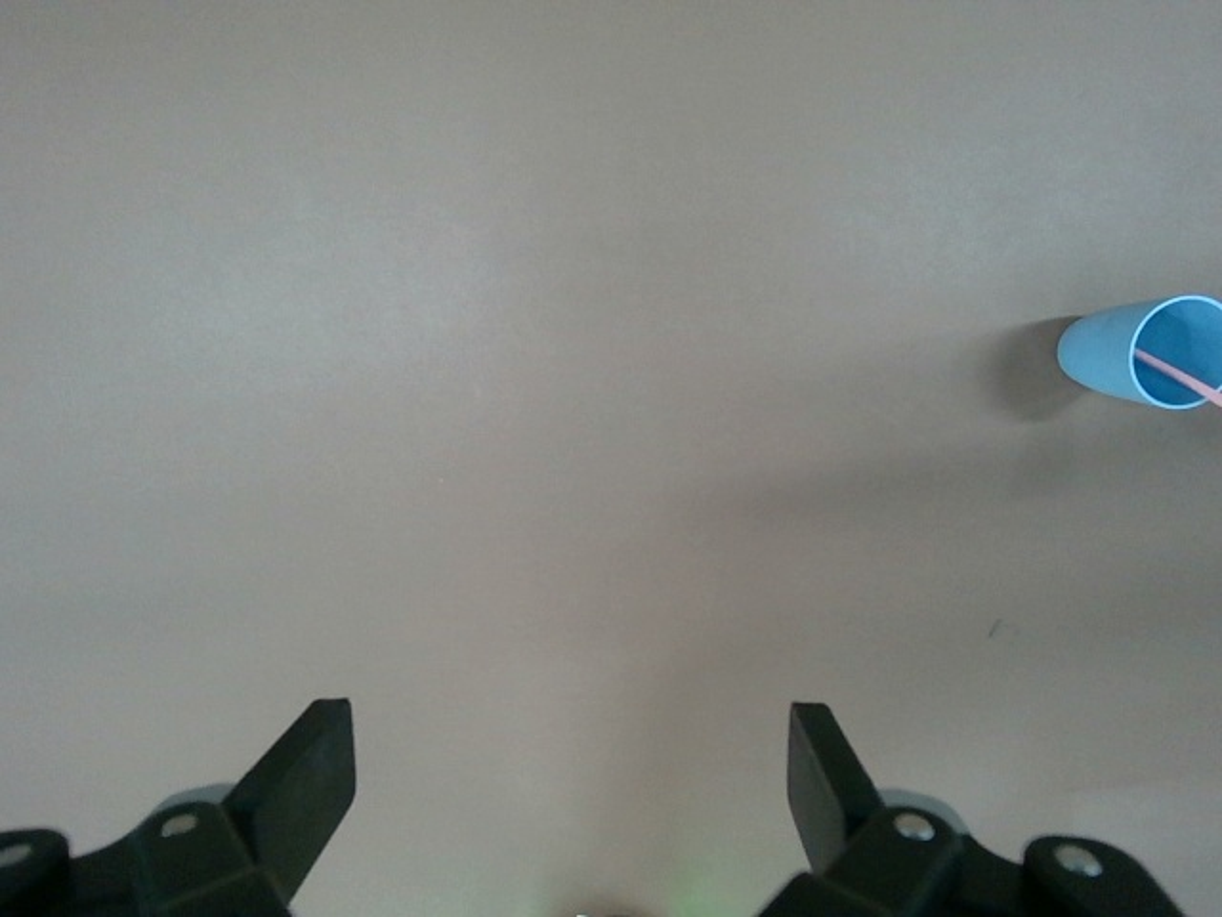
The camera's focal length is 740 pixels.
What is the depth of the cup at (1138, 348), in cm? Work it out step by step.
Physical size ≈ 7.0 cm
Edge pixels: (1138, 302), (1138, 402)
Size in pixels = 402 - 302 = 100 px
Distance = focal length · physical size / size in pixels = 740 · 7.0 / 100 = 51.8 cm
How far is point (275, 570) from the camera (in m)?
0.622
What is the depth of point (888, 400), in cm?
60.5
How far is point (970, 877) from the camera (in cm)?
10.0
